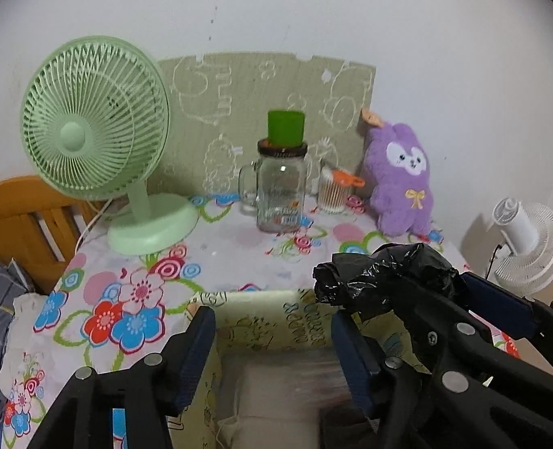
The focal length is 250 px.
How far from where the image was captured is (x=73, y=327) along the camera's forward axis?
0.730 ft

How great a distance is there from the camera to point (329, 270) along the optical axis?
11.6 centimetres

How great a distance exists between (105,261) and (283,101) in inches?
16.02

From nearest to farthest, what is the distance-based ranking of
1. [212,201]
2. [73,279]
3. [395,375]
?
[395,375] < [73,279] < [212,201]

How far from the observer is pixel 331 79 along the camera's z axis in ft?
1.29

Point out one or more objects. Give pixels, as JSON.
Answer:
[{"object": "wooden headboard", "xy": [13, 223]}]

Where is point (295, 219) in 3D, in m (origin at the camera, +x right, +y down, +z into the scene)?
(0.029, -0.009, 0.388)

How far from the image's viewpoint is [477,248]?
0.68m

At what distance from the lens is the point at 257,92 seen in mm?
402

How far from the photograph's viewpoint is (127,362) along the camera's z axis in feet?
0.67

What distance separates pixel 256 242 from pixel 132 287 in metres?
0.20

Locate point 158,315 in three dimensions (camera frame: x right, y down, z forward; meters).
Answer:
(-0.141, 0.106, 0.259)

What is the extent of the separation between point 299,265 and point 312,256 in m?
0.03

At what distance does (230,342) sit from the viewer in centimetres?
19.7

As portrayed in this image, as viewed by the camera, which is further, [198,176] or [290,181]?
[198,176]

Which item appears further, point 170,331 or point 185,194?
point 185,194

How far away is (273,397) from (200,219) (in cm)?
33.2

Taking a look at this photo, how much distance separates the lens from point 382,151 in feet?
1.32
